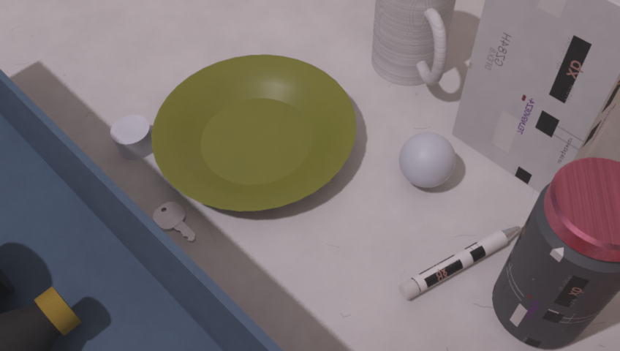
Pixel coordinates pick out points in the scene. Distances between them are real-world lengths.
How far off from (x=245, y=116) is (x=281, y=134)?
3.8 cm

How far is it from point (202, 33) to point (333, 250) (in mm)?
272

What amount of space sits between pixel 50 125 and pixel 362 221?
0.226 m

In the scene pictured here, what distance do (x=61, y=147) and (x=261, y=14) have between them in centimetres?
29.0

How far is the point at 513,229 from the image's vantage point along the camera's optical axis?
429 millimetres

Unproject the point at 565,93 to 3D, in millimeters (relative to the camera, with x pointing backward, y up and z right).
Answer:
(-383, 53, 165)

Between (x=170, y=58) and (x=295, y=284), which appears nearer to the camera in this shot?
(x=295, y=284)

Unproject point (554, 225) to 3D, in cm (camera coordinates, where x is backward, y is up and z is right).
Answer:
(-29.9, -2.5, 12.3)

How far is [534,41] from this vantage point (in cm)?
37.6

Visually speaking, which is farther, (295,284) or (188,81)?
(188,81)

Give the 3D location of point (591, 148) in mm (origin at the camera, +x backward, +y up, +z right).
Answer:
(-447, 20, 212)

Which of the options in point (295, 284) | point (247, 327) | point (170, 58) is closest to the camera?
point (247, 327)

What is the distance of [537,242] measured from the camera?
0.315 meters

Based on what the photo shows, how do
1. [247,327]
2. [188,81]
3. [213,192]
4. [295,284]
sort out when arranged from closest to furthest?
[247,327]
[295,284]
[213,192]
[188,81]

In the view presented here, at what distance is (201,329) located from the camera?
39.9cm

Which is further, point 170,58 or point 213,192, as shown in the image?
point 170,58

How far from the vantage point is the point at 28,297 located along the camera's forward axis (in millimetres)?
417

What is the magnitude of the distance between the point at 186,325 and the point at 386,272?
0.469 feet

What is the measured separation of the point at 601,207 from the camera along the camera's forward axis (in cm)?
29.3

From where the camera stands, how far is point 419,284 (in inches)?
15.91

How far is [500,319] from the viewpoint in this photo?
1.281 ft

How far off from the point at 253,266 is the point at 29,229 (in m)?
0.175

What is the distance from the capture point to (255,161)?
18.90 inches
